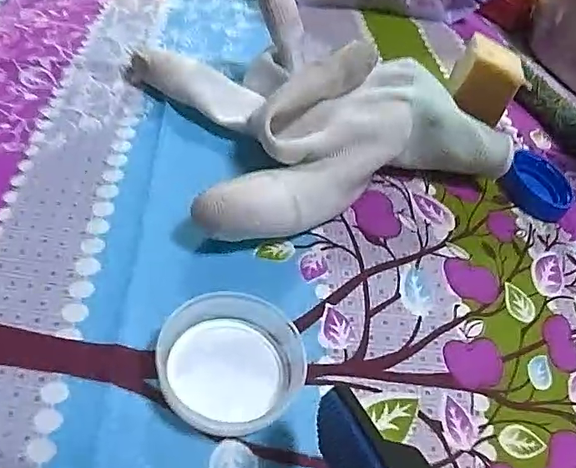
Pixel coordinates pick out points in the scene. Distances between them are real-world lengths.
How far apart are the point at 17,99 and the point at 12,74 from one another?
24 millimetres

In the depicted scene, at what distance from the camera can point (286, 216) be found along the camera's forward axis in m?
0.170

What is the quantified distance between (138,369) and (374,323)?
0.254 ft

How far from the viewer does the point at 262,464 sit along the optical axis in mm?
126

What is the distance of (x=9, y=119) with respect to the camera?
195mm

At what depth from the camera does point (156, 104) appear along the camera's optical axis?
0.220 m

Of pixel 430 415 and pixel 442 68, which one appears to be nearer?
pixel 430 415

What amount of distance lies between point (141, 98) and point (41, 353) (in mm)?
133

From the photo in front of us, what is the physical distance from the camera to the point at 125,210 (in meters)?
0.174

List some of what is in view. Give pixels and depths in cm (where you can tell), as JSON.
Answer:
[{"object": "small clear plastic cup", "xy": [230, 360]}, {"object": "blue bottle cap", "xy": [542, 187], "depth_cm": 24.5}, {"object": "flowered tablecloth", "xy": [3, 187], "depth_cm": 16.9}, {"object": "yellow sponge", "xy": [487, 78], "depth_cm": 22.6}, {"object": "white glove", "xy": [329, 129], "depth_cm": 18.9}]

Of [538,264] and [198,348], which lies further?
[538,264]

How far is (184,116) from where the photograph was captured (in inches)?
8.57

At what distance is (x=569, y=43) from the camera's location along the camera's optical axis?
35.0cm

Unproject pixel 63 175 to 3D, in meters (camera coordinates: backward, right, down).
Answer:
(-0.179, -0.083, -0.023)

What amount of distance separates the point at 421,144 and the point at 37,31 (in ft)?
0.710

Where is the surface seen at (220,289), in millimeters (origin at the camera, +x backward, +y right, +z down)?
(-160, -21, 18)

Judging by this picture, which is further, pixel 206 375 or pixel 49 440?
pixel 206 375

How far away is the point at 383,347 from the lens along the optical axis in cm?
16.0
